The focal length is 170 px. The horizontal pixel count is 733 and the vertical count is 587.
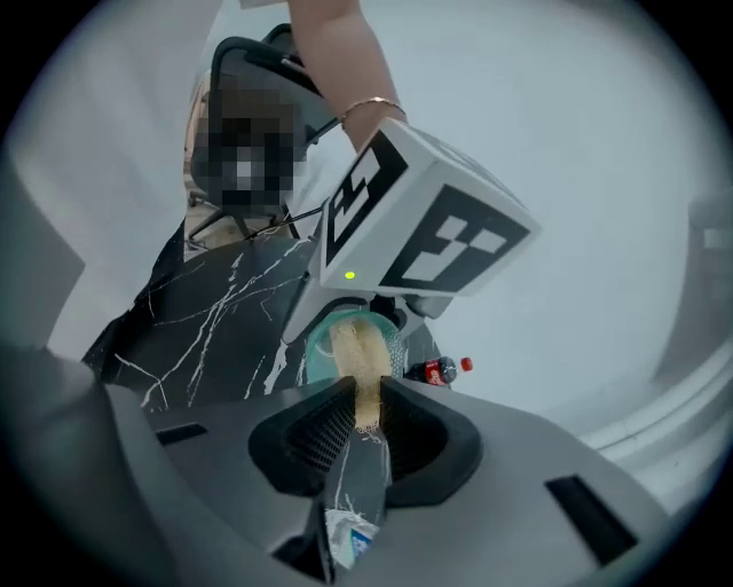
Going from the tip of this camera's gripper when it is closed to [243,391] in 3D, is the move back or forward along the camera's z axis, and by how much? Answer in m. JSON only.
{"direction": "forward", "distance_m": 0.077}

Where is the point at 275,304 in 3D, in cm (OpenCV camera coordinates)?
(-15.8, 2.0, 27.6)

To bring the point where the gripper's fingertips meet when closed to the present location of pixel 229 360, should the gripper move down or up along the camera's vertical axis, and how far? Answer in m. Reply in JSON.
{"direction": "down", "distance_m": 0.040}

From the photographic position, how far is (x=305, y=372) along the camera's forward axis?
256 mm

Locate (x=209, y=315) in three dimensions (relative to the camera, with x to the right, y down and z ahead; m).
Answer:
(-0.225, 0.033, 0.194)

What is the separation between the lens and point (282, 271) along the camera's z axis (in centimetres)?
31.4

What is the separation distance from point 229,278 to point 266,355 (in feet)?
0.46

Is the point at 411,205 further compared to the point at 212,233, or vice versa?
the point at 212,233

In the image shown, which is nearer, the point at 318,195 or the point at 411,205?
the point at 411,205

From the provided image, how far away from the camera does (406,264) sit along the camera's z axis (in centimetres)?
8.9

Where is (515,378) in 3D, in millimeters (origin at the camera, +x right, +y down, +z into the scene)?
(608, 355, 538)

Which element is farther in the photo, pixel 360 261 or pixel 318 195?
pixel 318 195

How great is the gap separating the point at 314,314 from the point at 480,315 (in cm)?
67.5

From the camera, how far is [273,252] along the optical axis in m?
0.32

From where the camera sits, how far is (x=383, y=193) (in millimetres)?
66

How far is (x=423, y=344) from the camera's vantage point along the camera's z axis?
0.53m

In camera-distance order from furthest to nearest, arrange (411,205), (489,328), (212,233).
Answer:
(212,233), (489,328), (411,205)

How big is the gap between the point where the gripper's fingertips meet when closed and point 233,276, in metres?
0.27

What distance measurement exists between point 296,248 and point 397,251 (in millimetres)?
339

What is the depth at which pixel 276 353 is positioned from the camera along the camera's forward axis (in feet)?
0.79

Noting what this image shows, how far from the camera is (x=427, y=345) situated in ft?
1.77

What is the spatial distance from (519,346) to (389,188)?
2.555 feet

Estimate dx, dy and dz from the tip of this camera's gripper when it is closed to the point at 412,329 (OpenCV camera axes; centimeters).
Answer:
(5.3, -1.5, 6.6)

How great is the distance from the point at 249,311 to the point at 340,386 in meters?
0.24

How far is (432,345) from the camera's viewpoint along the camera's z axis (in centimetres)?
56.0

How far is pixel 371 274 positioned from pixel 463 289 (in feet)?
0.22

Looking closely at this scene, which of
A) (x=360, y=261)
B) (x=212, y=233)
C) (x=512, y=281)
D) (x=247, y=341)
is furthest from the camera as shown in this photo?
(x=212, y=233)
